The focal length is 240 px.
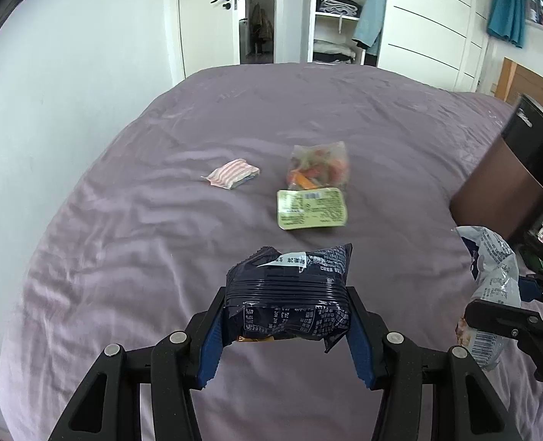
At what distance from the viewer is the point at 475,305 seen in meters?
0.093

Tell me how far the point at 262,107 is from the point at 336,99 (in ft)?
0.640

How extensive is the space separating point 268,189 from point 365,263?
0.465ft

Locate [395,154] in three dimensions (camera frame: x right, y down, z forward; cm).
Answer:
(20.9, -11.6, 35.2)

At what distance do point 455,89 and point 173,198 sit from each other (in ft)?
6.386

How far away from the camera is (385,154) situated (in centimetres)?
34.9

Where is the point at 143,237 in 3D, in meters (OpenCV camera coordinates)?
(-0.144, 0.017, 0.237)

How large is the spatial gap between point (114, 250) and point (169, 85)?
1.969 metres

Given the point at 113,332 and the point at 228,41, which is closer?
the point at 113,332

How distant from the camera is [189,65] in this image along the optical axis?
1.594 metres

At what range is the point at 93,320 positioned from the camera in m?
0.164

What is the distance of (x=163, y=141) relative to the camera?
1.268 feet

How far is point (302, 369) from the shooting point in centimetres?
14.7

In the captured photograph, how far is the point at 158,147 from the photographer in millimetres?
371

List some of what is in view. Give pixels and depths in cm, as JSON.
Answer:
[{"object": "purple bedspread", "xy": [131, 260], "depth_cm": 21.5}, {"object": "green-labelled packet", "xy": [312, 213], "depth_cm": 23.1}, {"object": "dark blue snack packet", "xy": [290, 297], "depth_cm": 8.9}, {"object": "pink striped packet", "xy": [232, 174], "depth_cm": 28.7}]

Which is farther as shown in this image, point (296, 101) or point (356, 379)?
point (296, 101)

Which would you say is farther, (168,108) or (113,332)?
(168,108)

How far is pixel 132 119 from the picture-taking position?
123.5 cm
